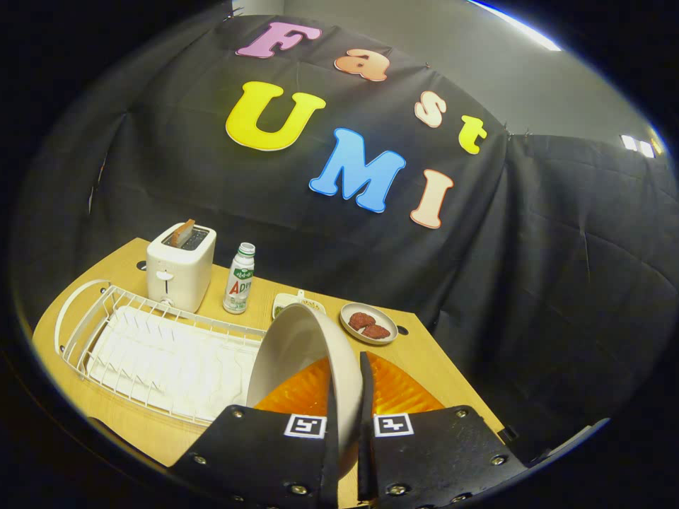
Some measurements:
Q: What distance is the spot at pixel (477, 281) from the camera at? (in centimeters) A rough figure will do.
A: 103 cm
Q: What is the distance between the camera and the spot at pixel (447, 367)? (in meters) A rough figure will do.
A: 0.56 m
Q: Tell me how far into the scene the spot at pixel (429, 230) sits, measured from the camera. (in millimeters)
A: 1058 mm
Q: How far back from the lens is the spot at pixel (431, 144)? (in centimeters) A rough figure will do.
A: 92 cm
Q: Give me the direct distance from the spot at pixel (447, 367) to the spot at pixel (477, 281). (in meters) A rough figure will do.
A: 0.65 m
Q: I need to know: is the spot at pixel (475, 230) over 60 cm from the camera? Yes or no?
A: yes
